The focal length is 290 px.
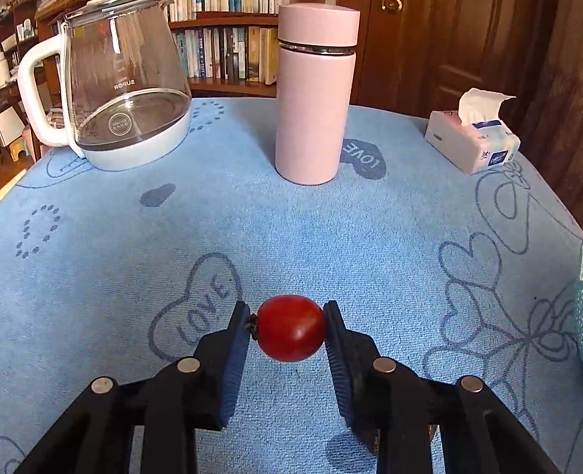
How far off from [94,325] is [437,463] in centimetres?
23.4

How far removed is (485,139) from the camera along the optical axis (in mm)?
294

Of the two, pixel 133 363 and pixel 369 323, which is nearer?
pixel 133 363

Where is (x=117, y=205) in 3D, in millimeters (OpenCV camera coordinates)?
(-160, -29, 236)

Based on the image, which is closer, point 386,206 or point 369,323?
point 369,323

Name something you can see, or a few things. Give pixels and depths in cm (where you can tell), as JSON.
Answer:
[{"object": "red cherry tomato", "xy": [290, 328], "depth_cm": 11.0}, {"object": "pink flask", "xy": [316, 94], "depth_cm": 21.3}, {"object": "glass kettle", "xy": [118, 82]}, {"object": "tissue pack", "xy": [473, 139], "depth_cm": 29.3}, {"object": "blue-clothed worktop", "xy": [313, 244], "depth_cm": 22.4}]

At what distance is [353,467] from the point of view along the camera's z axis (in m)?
0.12

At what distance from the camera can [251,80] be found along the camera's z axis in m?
0.99

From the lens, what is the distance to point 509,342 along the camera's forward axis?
168 millimetres

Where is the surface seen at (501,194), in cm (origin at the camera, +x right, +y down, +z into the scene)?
(25.8, -5.1, 29.2)

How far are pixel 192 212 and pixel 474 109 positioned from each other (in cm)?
36.3

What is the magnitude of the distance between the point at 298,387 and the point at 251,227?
12.7 cm

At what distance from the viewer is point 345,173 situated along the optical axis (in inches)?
11.55

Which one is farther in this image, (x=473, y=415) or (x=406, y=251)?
(x=406, y=251)

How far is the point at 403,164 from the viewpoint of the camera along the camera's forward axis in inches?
12.31

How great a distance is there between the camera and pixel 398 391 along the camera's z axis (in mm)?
67

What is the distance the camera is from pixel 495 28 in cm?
67.0

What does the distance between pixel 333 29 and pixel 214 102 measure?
264 millimetres
